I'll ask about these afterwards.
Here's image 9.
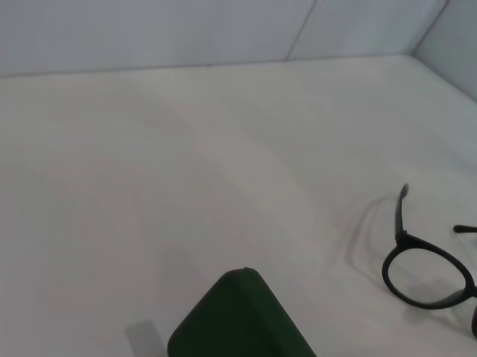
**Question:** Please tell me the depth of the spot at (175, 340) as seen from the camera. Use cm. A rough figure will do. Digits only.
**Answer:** 25

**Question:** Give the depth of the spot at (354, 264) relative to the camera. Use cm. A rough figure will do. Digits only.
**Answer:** 37

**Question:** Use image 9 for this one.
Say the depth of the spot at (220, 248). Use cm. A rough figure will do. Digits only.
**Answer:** 33

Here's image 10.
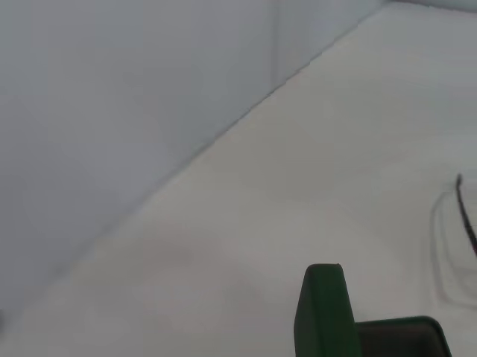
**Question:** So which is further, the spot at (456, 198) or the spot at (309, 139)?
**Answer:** spot at (309, 139)

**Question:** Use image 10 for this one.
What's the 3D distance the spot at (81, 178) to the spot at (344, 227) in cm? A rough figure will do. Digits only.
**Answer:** 22

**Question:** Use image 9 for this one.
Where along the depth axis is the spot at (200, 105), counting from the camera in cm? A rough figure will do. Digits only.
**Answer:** 46

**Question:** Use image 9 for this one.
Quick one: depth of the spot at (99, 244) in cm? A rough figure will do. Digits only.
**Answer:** 29

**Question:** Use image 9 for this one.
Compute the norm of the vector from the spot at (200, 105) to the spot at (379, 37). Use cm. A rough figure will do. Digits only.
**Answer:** 40

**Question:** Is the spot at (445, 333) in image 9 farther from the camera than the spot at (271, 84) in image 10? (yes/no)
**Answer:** no

